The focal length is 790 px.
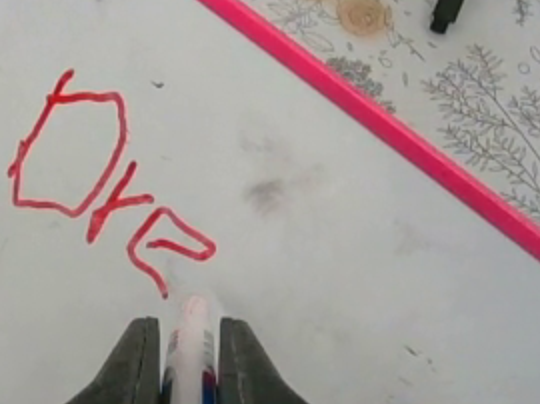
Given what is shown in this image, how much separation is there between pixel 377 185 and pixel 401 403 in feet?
0.193

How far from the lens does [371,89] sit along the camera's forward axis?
445mm

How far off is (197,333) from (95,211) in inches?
3.18

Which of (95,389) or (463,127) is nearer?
(95,389)

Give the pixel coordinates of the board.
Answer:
[401, 267]

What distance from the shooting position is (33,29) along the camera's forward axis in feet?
0.731

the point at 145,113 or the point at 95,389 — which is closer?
the point at 95,389

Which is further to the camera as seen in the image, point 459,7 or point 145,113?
point 459,7

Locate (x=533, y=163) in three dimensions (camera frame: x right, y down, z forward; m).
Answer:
(0.136, -0.020, 0.423)

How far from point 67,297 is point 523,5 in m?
0.333

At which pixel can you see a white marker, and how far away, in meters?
(197,387), 0.127 meters

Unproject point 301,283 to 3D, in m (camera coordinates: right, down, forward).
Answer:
(0.008, 0.022, 0.214)

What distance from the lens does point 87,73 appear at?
221mm

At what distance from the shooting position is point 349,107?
0.662 ft

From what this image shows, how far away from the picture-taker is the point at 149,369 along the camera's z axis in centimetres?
11.7

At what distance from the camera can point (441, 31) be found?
17.81 inches

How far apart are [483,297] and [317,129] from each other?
2.34 inches

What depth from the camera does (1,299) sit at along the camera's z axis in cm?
24.6

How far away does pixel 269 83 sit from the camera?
207mm
